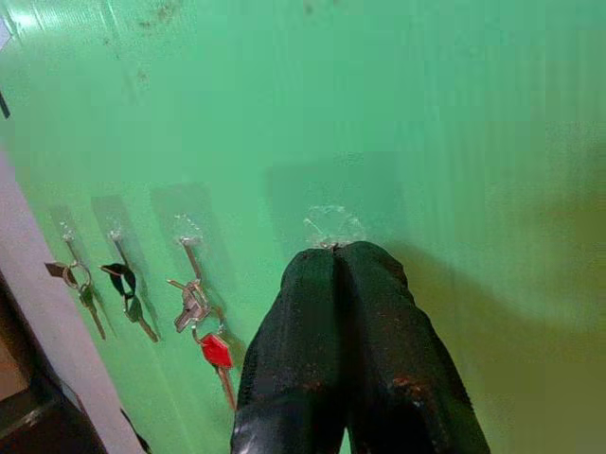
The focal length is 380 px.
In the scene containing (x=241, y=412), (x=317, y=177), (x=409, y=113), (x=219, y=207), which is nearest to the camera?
(x=241, y=412)

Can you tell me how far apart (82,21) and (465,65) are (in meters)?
0.167

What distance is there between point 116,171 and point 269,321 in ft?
0.536

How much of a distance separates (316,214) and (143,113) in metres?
0.095

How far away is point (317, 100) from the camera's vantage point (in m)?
0.101

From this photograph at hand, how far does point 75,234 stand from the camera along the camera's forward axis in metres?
0.297

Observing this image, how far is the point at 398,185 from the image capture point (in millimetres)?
97

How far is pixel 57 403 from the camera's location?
26.78 inches

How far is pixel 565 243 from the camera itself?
7.9 centimetres

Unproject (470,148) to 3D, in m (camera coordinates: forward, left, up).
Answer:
(0.083, -0.036, 0.016)

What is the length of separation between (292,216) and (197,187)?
0.051m

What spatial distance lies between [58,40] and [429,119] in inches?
7.66

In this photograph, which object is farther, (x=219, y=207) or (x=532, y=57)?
(x=219, y=207)

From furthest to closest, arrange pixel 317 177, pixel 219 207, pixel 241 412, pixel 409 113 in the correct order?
pixel 219 207 → pixel 317 177 → pixel 409 113 → pixel 241 412

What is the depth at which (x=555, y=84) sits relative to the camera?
7.0cm

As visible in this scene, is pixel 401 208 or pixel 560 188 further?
pixel 401 208

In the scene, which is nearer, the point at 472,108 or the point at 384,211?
the point at 472,108

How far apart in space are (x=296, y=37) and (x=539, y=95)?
5.8 centimetres

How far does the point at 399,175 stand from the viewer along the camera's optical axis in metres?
0.095

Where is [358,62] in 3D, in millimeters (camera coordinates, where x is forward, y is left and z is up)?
(90, -13, 38)

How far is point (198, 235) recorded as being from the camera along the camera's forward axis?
16.9 cm

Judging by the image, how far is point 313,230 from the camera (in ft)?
0.398

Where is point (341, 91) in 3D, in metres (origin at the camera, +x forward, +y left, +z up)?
(0.096, -0.010, 0.033)
